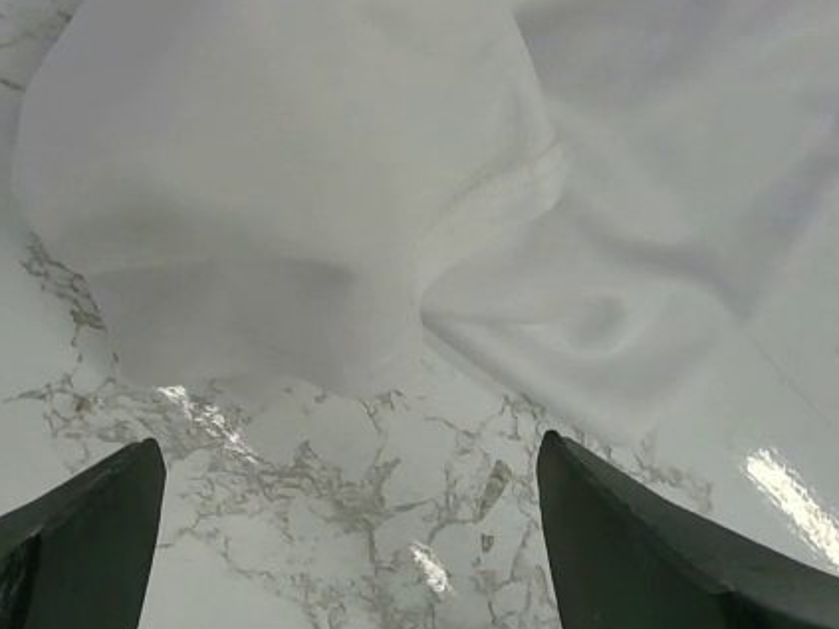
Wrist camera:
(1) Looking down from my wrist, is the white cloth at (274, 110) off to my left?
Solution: yes
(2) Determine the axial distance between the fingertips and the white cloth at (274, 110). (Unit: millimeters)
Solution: 81 millimeters or so.
